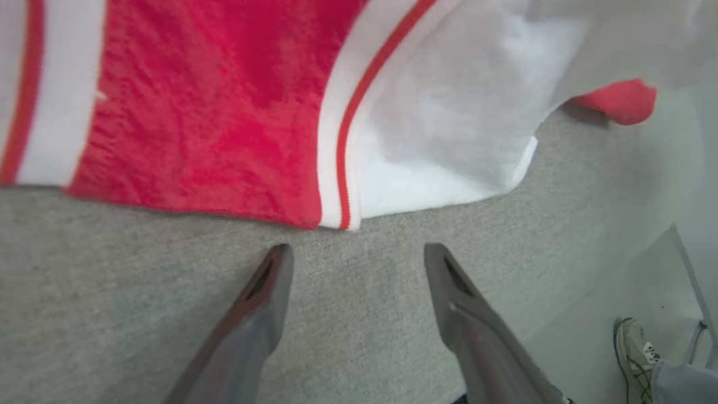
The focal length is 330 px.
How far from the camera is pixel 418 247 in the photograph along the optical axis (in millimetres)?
136

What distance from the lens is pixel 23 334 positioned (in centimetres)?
7.4

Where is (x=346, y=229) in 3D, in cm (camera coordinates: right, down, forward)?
(-0.5, 1.0, 12.0)

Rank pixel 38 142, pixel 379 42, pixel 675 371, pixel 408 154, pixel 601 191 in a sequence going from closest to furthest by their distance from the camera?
pixel 38 142
pixel 379 42
pixel 408 154
pixel 601 191
pixel 675 371

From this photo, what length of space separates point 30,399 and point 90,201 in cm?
4.9

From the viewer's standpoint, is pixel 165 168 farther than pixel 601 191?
No

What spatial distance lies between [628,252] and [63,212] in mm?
335

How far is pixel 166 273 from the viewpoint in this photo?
0.091m

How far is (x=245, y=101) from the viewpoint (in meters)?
0.096

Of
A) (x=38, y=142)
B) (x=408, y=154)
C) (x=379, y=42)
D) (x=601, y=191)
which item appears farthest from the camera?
(x=601, y=191)

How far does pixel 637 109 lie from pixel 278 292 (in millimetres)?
243

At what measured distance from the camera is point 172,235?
3.70 inches

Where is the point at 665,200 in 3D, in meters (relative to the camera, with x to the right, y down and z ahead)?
(0.291, -0.002, 0.300)

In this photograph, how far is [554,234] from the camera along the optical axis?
0.191 m

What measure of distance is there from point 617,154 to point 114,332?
0.311 meters

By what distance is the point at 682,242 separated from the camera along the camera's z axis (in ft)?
2.984

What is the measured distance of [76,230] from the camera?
3.27 inches

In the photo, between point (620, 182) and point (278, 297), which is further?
point (620, 182)

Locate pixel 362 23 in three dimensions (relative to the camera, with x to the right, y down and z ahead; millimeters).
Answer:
(1, -49, 95)

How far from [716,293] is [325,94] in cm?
135.6

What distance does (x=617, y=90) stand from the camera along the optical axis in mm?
189

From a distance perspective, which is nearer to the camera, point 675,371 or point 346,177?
point 346,177

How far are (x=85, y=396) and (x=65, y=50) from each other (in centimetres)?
8.2
